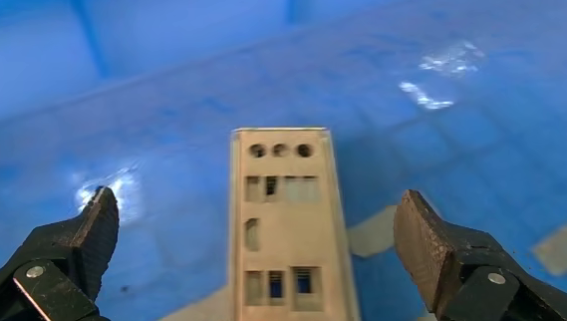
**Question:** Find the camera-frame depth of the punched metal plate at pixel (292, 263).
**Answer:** Its depth is about 19.1 centimeters.

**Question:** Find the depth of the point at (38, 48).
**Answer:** Its depth is about 24.5 centimeters.

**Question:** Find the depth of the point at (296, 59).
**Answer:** Its depth is about 31.1 centimeters.

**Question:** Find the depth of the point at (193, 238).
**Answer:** Its depth is about 21.9 centimeters.

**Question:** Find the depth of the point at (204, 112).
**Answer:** Its depth is about 27.5 centimeters.

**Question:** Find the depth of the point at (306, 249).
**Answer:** Its depth is about 19.6 centimeters.

